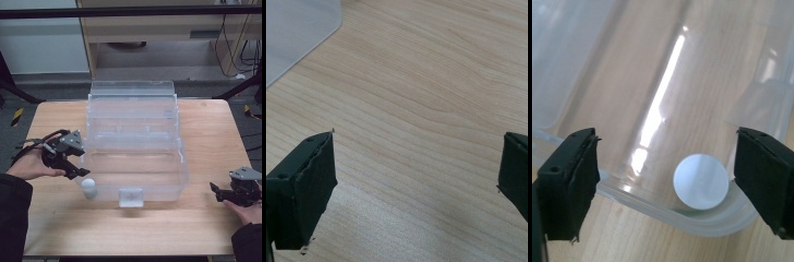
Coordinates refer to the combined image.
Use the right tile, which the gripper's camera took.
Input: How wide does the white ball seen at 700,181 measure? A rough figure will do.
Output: I'd estimate 50 millimeters.
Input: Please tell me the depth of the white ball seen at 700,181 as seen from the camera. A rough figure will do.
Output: The depth is 220 millimeters.
